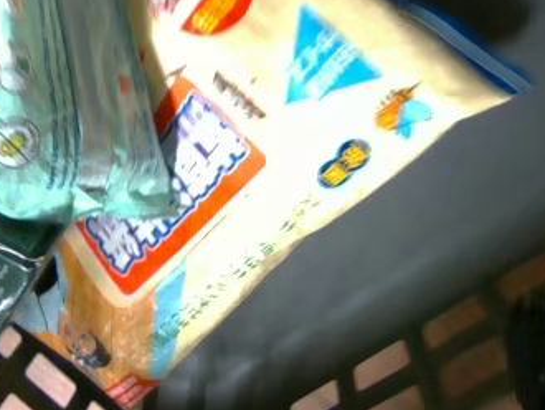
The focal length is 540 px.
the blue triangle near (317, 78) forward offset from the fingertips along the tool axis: 0.089 m.
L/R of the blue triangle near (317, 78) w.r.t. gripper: Right.
